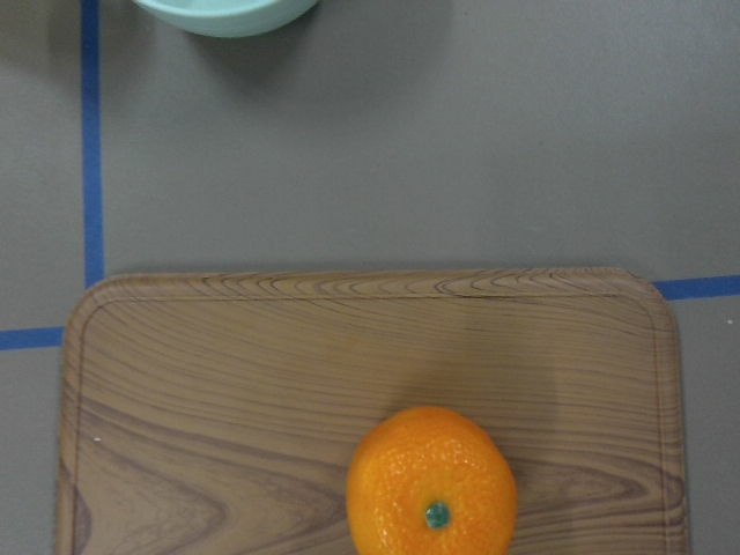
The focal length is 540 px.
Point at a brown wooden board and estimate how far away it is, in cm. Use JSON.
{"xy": [224, 396], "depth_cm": 25.9}
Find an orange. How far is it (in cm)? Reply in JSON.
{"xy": [430, 482], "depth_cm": 20.5}
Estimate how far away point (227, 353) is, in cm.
26.2
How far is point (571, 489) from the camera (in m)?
0.249
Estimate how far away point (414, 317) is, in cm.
26.1
